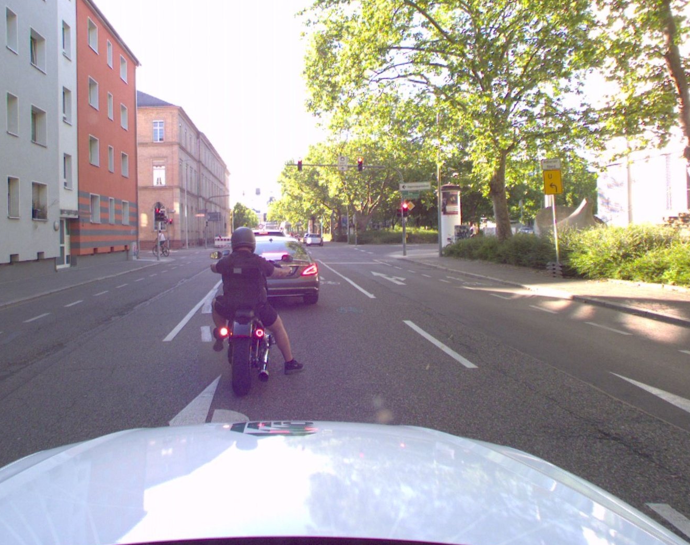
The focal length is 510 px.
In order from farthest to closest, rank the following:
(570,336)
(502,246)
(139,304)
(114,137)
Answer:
(114,137) → (502,246) → (139,304) → (570,336)

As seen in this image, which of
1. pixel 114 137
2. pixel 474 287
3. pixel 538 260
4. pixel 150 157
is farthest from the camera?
pixel 150 157

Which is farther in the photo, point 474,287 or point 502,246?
point 502,246

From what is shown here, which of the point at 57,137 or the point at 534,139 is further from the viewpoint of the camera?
the point at 534,139

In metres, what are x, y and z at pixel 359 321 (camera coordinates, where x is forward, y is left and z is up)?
(8.77, -0.17, -0.78)

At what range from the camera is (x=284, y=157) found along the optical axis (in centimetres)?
7389

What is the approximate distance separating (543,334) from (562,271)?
8.66 meters

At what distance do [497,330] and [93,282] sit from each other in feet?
44.3

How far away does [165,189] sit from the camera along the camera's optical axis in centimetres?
4594

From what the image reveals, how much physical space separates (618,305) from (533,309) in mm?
1826

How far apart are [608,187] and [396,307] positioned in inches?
1211

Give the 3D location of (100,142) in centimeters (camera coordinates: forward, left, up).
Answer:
(2312, 1216, 632)

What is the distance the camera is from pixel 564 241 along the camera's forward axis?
1680cm

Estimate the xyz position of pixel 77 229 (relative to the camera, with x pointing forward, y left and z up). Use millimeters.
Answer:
(20625, 11816, 1826)

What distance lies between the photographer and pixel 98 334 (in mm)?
7544

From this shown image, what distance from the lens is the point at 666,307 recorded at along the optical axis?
1035cm

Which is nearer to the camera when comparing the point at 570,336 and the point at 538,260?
the point at 570,336

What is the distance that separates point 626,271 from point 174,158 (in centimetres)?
4084

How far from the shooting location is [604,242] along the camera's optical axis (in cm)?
1482

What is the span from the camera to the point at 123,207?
27814mm

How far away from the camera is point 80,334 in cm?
770

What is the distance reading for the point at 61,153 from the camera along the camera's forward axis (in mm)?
18782

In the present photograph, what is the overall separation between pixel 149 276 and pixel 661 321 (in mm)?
15072
